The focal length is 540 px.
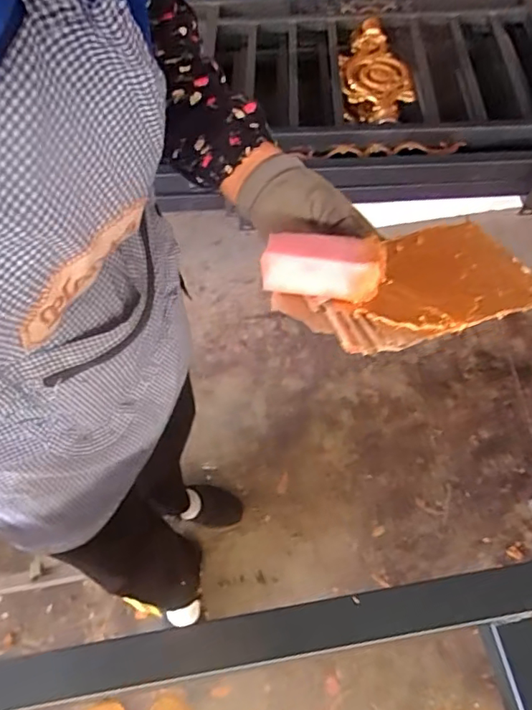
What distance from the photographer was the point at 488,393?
143.8 cm

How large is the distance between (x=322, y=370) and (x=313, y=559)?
1.695 ft

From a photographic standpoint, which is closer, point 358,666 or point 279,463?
point 358,666

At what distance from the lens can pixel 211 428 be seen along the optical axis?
1419 millimetres

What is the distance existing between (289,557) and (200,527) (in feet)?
0.71

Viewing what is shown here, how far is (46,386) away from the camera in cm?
45.2

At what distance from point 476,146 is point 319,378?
3.021ft

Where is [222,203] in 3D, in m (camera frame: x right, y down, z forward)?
(-0.127, -0.443, 1.573)

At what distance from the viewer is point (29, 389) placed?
17.46 inches

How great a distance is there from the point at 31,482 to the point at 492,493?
110.8 cm

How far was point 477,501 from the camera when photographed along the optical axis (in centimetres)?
130.7

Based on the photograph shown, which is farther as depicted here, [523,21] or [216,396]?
[523,21]

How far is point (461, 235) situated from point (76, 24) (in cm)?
32.2

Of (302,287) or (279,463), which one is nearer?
(302,287)

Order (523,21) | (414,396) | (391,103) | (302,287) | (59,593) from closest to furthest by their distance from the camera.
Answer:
(302,287) → (59,593) → (414,396) → (391,103) → (523,21)

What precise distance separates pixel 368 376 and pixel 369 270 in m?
1.16

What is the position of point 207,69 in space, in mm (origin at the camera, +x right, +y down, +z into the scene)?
(-50, -242, 457)

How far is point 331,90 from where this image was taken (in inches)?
69.58

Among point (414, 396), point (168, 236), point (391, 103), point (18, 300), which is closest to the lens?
point (18, 300)

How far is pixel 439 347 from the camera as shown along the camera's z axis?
152.3cm

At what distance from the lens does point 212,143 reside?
45.4 centimetres

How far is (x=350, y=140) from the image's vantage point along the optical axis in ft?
5.43

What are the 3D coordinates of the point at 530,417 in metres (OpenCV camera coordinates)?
(0.696, 0.165, 1.420)
